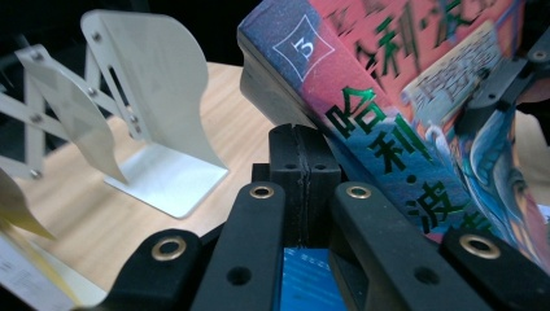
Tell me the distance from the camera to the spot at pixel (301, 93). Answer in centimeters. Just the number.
10

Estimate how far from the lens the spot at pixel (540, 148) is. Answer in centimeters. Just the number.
35

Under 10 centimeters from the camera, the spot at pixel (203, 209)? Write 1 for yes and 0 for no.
0

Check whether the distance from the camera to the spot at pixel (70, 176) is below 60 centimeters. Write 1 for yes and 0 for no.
1

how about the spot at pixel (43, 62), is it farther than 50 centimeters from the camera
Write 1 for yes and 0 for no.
0

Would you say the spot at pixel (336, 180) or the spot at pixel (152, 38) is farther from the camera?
spot at pixel (152, 38)

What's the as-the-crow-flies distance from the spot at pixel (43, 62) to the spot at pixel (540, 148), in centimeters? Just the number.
57

